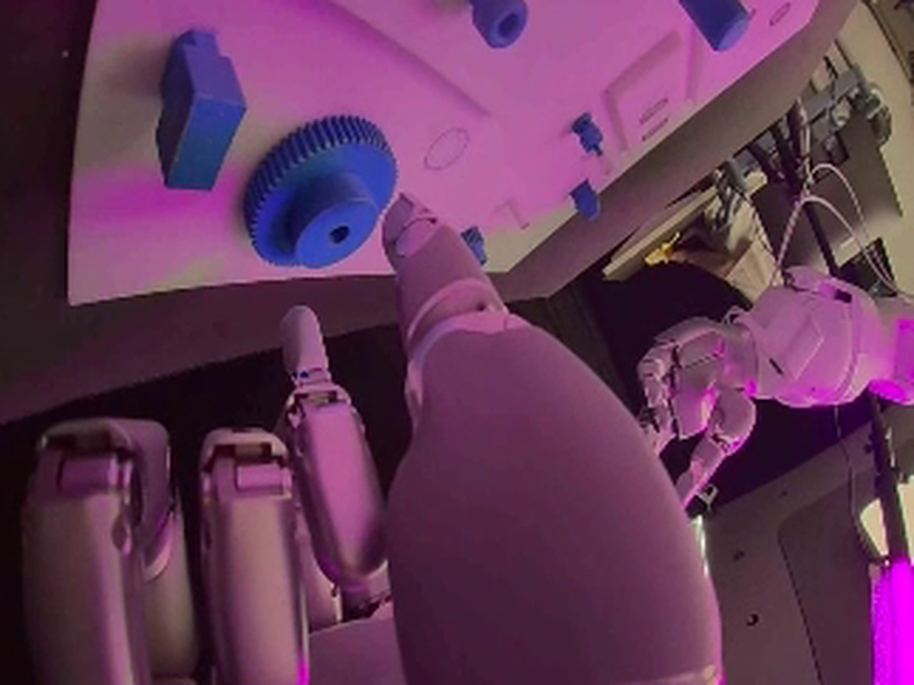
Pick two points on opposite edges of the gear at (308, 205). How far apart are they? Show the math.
Actual size ≈ 5.4 cm
Edges: (262, 252), (380, 134)
Size in pixels = √((380 - 262)² + (252 - 134)²) = 167 px
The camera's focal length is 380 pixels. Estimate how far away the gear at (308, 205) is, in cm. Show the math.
Depth = focal length · actual size / size in pixels = 380 · 5.4 / 167 = 12.3 cm
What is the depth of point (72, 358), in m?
0.136
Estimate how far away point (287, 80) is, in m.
0.092
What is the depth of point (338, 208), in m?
0.122
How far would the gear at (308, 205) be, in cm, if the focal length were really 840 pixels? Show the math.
Depth = focal length · actual size / size in pixels = 840 · 5.4 / 167 = 27.2 cm
